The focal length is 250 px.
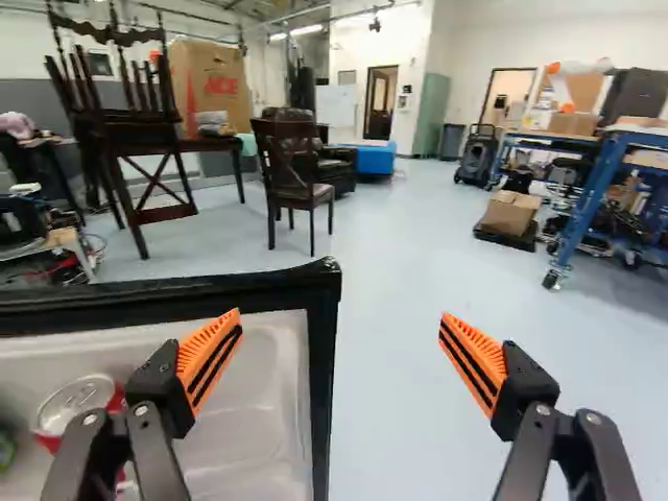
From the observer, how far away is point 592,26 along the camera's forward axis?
4.630 metres

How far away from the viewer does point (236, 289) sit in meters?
0.206

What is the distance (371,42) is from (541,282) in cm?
707.5

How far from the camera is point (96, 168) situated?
1.795 meters

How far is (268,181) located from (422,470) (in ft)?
5.807

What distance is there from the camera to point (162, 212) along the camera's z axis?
160.0 centimetres

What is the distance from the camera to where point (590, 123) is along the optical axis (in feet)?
9.776

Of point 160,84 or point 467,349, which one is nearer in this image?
point 467,349

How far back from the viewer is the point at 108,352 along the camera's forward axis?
0.634 ft

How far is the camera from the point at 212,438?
26.1cm

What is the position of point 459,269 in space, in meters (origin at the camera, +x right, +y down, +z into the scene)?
(0.858, 0.073, 1.866)

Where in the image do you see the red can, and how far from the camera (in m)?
[73,399], 0.184 m

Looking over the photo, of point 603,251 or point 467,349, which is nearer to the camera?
point 467,349

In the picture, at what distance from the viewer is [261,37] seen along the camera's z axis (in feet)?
22.898

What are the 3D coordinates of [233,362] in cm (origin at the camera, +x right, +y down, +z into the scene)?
(-10.7, 9.8, 23.8)

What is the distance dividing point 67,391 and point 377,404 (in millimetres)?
936

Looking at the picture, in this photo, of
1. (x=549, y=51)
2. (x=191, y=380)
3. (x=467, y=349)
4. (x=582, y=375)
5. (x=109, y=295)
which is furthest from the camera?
(x=549, y=51)

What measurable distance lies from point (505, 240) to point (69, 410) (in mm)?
2743
